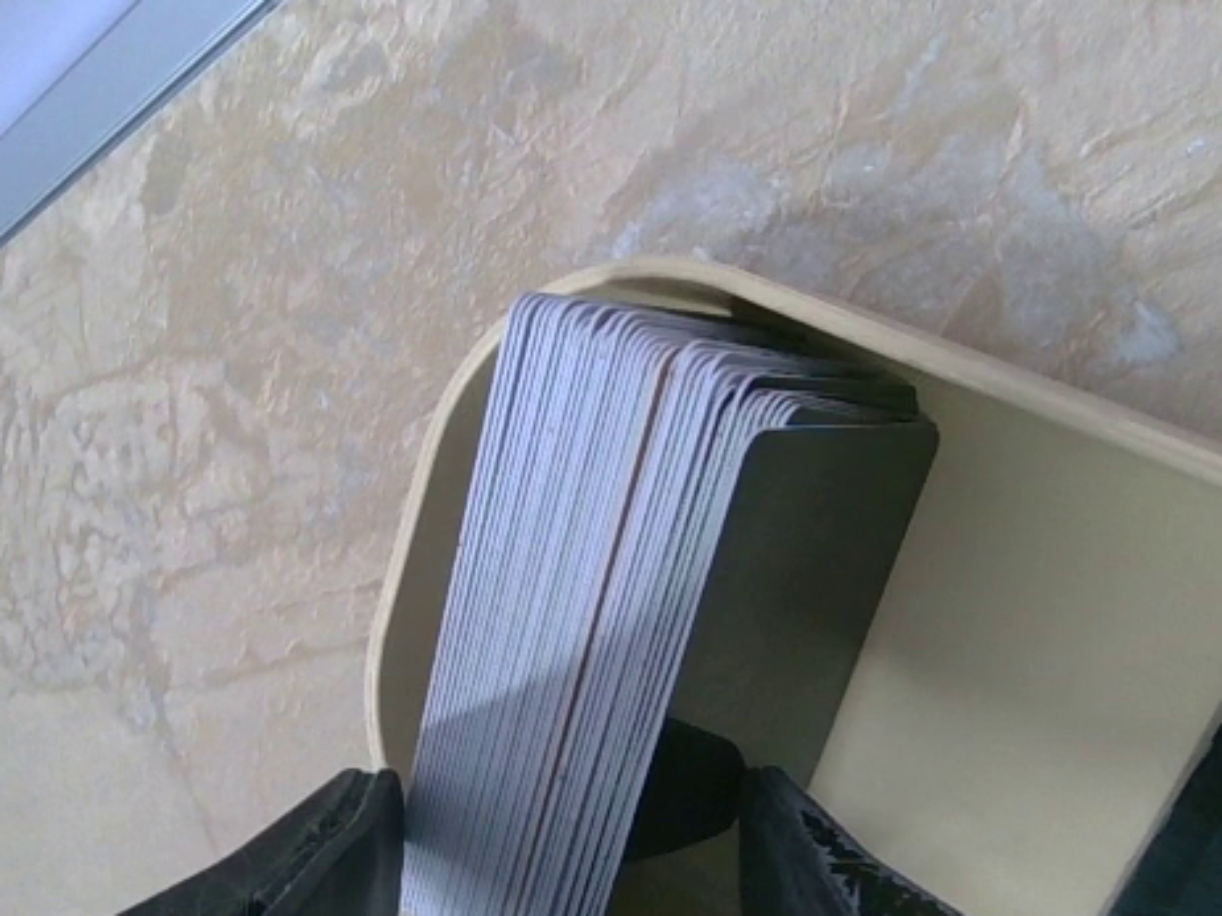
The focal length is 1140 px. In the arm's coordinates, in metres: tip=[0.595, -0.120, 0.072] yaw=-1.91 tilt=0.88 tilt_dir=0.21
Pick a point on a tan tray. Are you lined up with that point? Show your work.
Tan tray: pixel (1104, 553)
Where the gripper would land if lowered straight down: (570, 794)
Error right in the image ≈ 0.056 m
Error up in the image ≈ 0.030 m
Image right, in the arm's axes = (cos(yaw), sin(yaw)) = (cos(-1.91), sin(-1.91)) = (-0.333, -0.943)
Image up, in the arm's axes = (-sin(yaw), cos(yaw)) = (0.943, -0.333)
Move = error right × image right + error up × image up = 0.056 × (-0.333, -0.943) + 0.030 × (0.943, -0.333) = (0.010, -0.063) m
New position = tip + move = (0.595, -0.120) + (0.010, -0.063) = (0.605, -0.183) m
Distance to move = √(0.010² + (-0.063)²) = 0.064 m
Lined up (within 0.02 m)? 0.064 ≥ 0.02, so no
